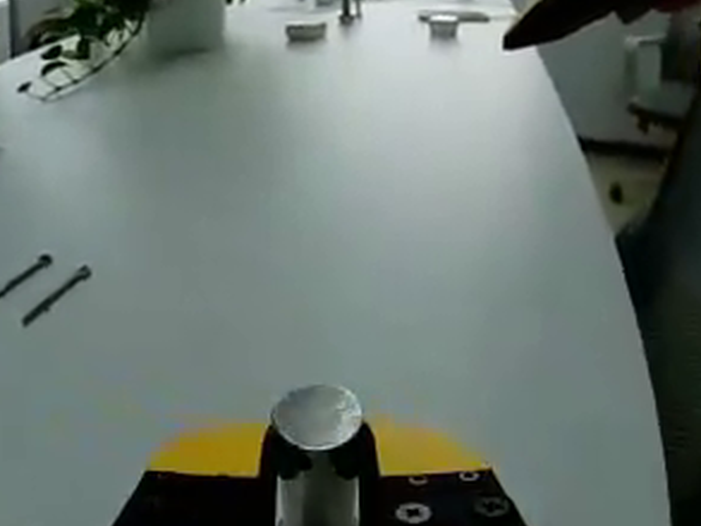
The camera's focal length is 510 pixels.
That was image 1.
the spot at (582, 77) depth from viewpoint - 207.8cm
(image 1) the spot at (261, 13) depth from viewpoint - 112.7cm
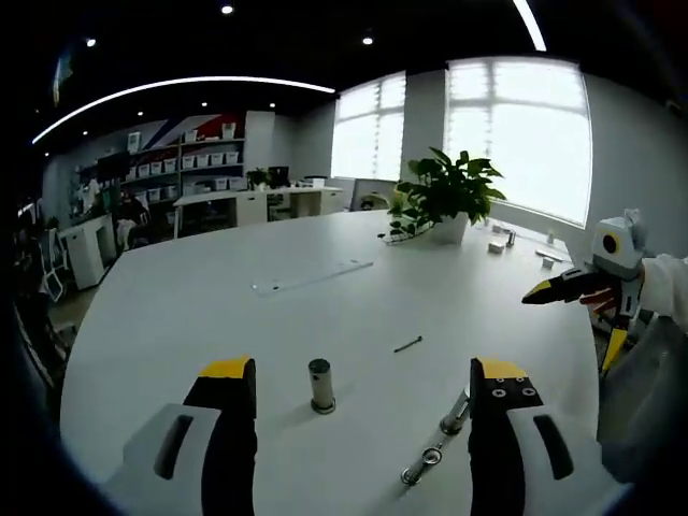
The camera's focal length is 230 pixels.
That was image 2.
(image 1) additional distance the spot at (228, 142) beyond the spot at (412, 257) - 14.5cm
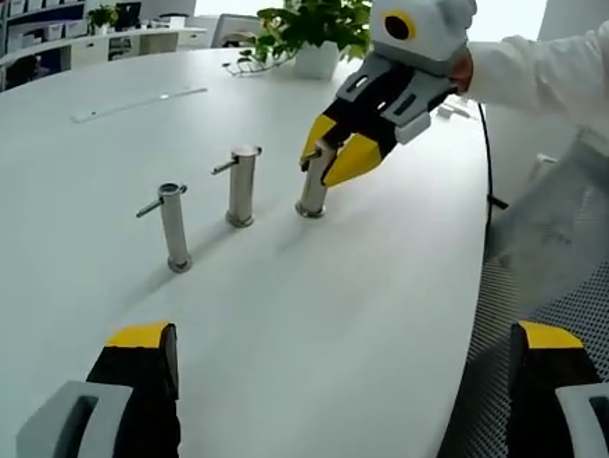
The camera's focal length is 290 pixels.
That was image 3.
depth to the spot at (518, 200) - 28.7cm
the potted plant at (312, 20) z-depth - 70.0cm
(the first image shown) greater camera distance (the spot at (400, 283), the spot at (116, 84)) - the spot at (116, 84)
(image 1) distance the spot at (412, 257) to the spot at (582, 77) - 225.5cm
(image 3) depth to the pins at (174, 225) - 17.5cm
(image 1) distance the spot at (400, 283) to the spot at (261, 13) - 109.8cm
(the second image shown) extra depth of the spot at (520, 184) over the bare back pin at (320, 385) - 164.5cm
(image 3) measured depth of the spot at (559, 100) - 19.7cm
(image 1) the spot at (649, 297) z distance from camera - 24.2cm
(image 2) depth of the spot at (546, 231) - 168.4cm
